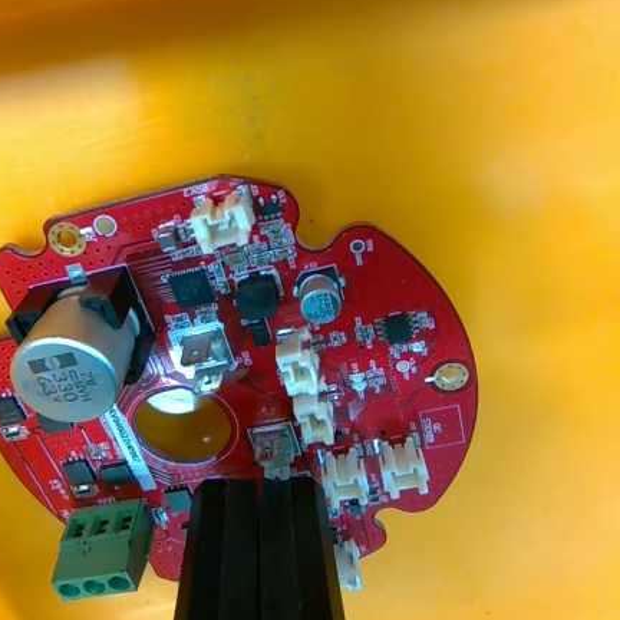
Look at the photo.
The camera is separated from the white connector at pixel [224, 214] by 90 mm.
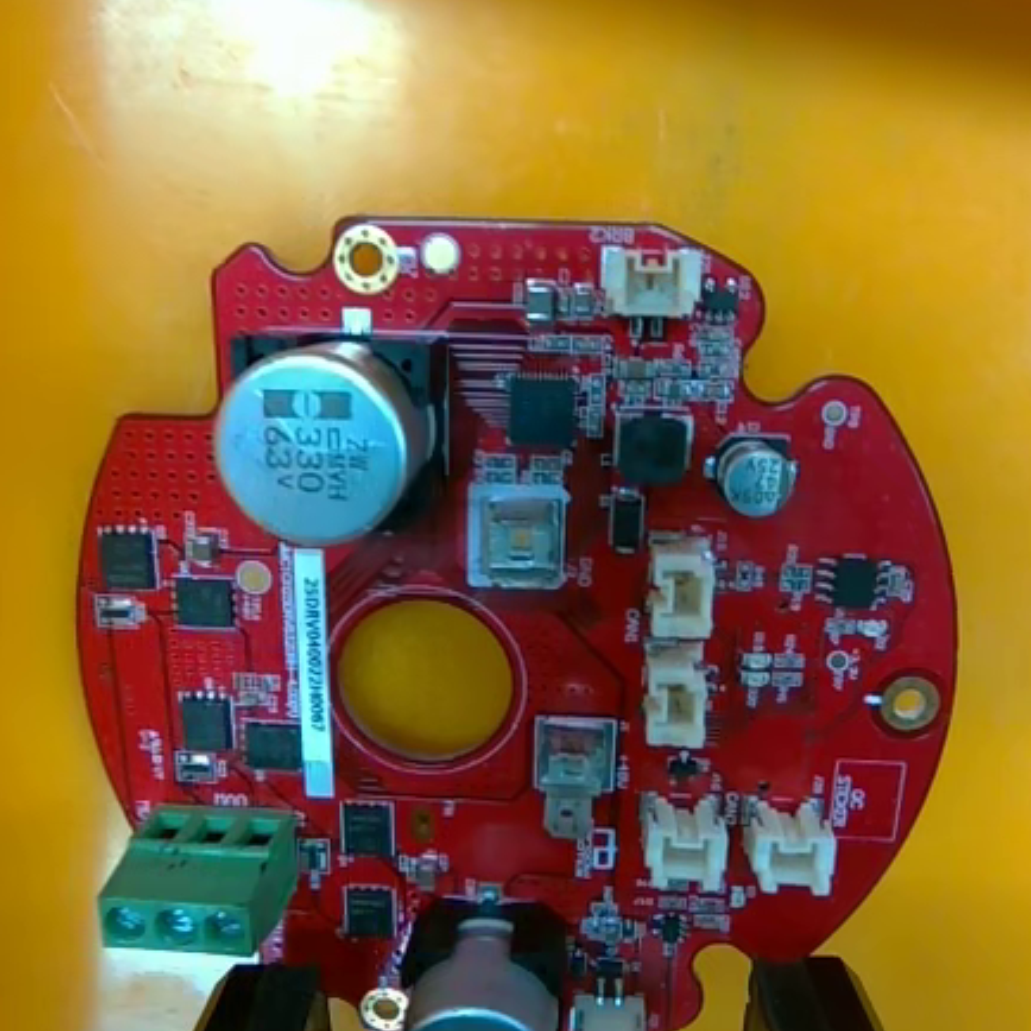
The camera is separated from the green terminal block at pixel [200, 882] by 92 mm.
